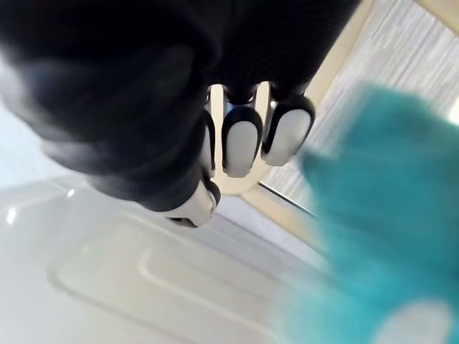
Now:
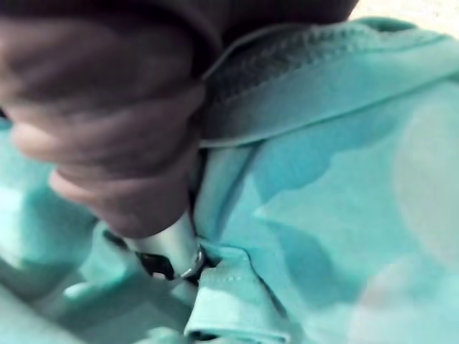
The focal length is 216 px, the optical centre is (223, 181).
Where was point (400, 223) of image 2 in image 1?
out of view
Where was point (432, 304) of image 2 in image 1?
out of view
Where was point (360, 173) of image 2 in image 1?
out of view
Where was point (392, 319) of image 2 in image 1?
out of view
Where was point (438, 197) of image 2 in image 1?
out of view
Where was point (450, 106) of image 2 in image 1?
out of view
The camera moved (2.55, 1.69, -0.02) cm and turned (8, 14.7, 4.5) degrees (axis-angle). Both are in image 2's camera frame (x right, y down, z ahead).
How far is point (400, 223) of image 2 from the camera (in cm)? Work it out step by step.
In image 1: out of view, so can't triangulate
Depth by eye ≈ 7.5 cm
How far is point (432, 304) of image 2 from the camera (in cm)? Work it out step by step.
In image 1: out of view, so can't triangulate
Depth by eye ≈ 7.2 cm
